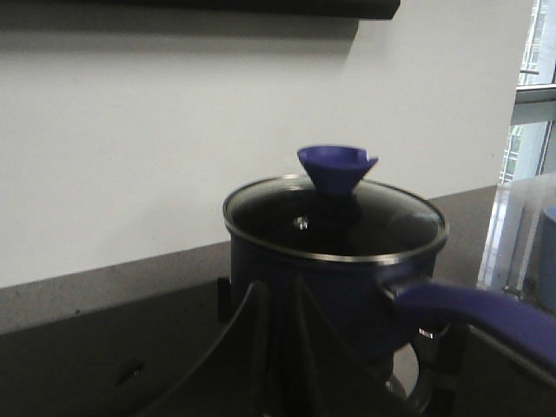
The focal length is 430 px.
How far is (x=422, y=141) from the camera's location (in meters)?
0.733

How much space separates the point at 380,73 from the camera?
2.092ft

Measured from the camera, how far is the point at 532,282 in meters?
0.529

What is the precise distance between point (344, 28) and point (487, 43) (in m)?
0.299

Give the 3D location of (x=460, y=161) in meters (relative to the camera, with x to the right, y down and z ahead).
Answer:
(0.339, -0.056, 0.801)

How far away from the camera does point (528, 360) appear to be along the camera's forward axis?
0.624 ft

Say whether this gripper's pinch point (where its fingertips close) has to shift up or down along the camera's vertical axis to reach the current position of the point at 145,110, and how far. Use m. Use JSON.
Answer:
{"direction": "up", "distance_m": 0.126}

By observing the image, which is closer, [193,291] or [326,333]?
[326,333]

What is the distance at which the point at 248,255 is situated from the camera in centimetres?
29.7

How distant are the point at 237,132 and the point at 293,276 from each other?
31.9cm

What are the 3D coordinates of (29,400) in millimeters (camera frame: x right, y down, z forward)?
(-196, 165, 340)

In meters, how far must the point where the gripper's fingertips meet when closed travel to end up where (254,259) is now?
0.177

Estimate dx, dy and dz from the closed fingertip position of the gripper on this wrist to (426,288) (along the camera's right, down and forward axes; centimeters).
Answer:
(8.8, 2.4, 13.7)

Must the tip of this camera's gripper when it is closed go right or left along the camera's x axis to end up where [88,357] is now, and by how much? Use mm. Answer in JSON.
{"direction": "left", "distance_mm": 170}

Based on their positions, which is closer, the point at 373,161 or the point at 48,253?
the point at 373,161

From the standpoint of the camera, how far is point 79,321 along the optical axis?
431 mm

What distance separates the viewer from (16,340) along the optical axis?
0.404 m

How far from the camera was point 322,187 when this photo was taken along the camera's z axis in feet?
1.046

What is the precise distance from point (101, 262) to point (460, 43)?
629mm

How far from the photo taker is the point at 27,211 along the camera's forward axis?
1.544ft

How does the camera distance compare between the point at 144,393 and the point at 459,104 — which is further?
the point at 459,104

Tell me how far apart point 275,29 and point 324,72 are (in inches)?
3.68

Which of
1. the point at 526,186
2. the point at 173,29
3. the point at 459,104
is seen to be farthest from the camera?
the point at 526,186

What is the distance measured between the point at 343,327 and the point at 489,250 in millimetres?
417

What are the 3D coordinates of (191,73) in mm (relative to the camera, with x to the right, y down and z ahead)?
(-102, -139, 506)

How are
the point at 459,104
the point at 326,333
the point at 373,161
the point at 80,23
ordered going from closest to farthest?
1. the point at 326,333
2. the point at 373,161
3. the point at 80,23
4. the point at 459,104

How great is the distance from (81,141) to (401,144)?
484 millimetres
